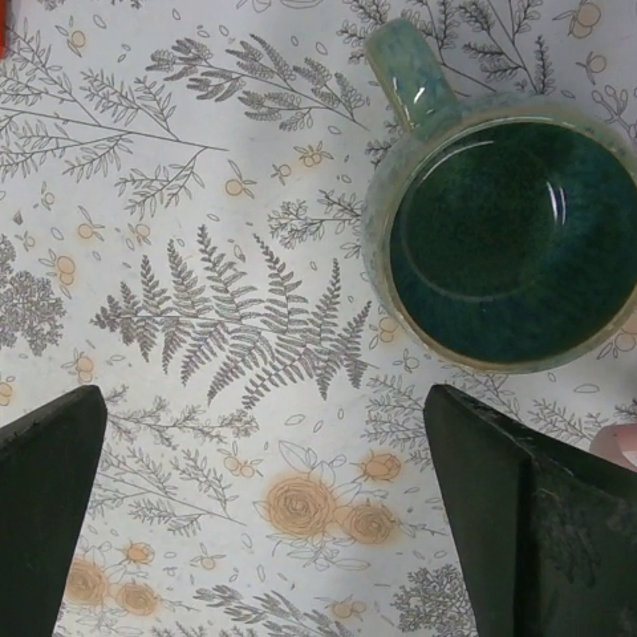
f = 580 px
**Which way along the image's horizontal axis does the handle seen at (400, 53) need to go to meet the teal mug? Reply with left or right.**
right

**Considering only the image's vertical axis, to reach the teal mug, which way does the handle need to move?**
down

